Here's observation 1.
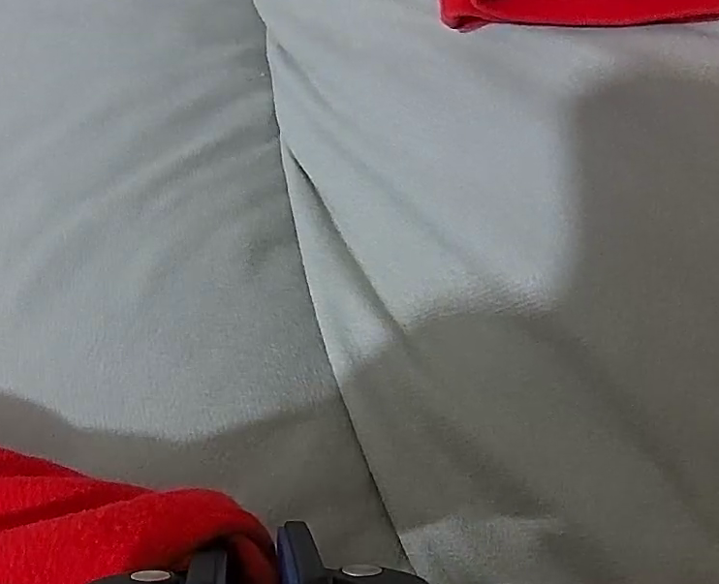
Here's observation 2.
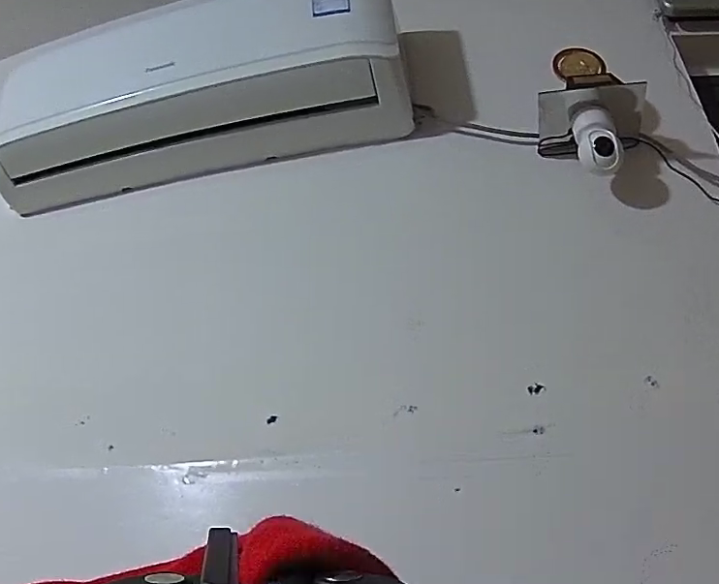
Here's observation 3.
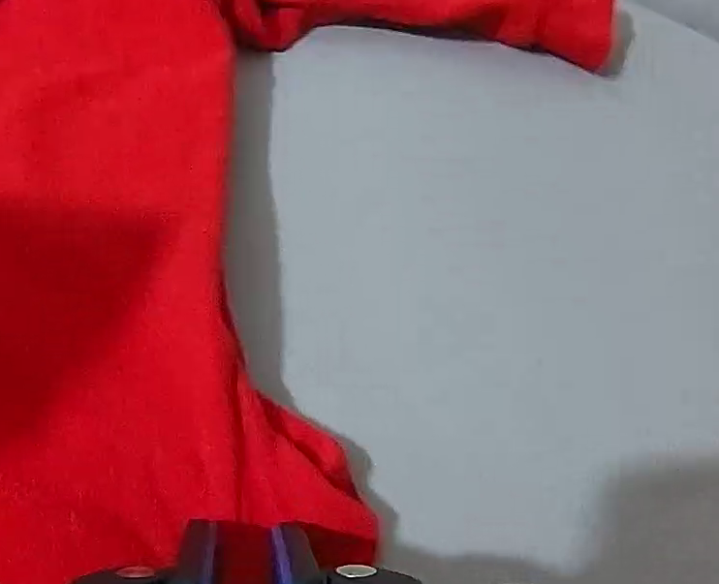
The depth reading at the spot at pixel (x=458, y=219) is 28 cm.
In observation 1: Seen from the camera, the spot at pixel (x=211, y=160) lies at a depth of 25 cm.
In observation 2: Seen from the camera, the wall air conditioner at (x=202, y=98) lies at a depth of 123 cm.
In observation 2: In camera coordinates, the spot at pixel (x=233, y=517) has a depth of 104 cm.
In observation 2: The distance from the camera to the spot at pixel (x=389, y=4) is 129 cm.
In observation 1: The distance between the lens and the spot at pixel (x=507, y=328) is 19 cm.
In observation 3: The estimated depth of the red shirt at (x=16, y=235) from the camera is 22 cm.
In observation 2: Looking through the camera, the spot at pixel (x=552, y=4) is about 141 cm away.
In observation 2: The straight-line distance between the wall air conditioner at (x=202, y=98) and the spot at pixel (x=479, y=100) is 51 cm.
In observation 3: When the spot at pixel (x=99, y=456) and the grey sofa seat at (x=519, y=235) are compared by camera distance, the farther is the grey sofa seat at (x=519, y=235).
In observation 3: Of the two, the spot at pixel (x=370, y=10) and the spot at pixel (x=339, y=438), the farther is the spot at pixel (x=370, y=10).
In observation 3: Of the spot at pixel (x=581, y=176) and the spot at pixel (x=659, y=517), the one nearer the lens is the spot at pixel (x=659, y=517).
